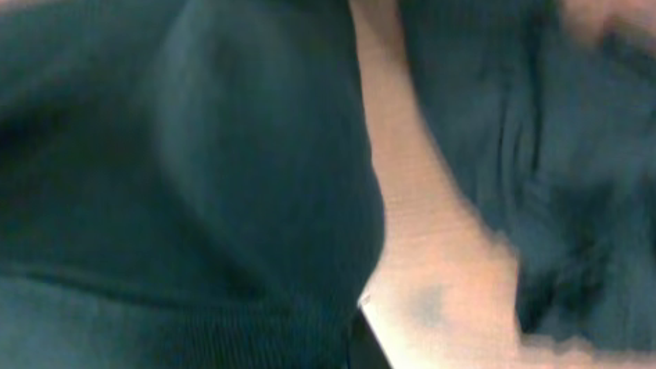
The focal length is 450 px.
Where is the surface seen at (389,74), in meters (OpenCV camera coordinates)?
(0.046, -0.084, 0.339)

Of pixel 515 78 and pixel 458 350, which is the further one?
pixel 458 350

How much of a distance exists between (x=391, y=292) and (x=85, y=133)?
0.250 m

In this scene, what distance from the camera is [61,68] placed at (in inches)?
13.06

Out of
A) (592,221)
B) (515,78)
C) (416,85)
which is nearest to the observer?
(592,221)

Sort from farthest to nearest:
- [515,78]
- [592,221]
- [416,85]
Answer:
[416,85], [515,78], [592,221]

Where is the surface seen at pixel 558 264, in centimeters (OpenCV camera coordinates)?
(15.3, 5.3, 29.6)

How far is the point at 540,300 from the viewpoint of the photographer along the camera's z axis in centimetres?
30.9

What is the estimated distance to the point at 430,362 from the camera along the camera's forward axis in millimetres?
342

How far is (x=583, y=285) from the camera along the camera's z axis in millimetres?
280

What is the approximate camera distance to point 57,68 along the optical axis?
0.332 m

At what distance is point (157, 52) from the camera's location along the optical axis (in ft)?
1.059

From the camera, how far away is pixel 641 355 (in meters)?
0.283

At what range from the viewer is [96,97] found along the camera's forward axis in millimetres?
322

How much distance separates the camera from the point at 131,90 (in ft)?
1.047

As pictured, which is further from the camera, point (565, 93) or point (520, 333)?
point (520, 333)

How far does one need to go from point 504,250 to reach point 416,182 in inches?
3.23

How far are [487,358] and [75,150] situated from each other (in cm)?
33.4

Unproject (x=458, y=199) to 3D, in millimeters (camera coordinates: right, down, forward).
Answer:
(98, 11, 337)

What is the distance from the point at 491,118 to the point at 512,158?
0.031 m

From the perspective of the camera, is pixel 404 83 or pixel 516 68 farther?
pixel 404 83

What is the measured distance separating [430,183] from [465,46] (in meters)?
0.101

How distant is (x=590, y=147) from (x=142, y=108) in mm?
301
